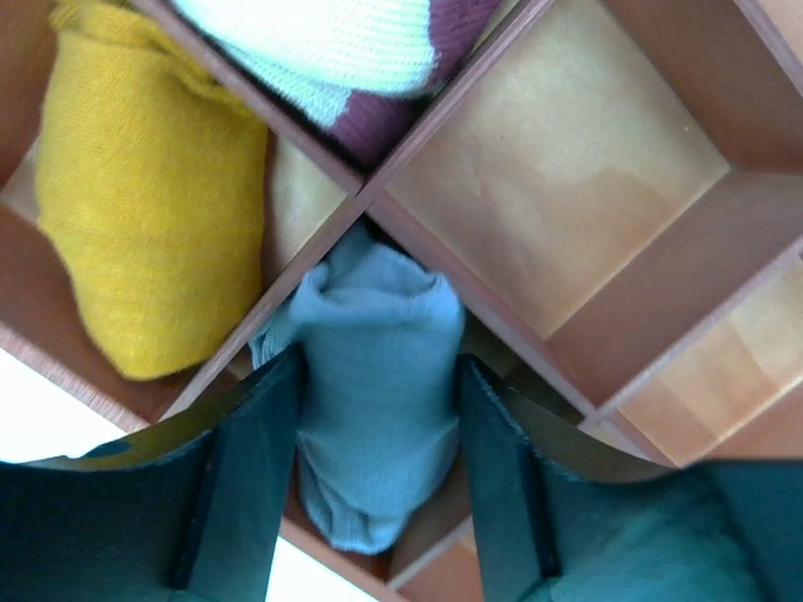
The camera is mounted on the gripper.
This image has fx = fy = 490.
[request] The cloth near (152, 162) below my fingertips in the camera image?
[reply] No.
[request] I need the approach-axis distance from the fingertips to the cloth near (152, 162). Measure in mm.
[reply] 12 millimetres.
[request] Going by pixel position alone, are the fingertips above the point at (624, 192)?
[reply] No.
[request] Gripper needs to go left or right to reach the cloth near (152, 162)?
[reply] Left.
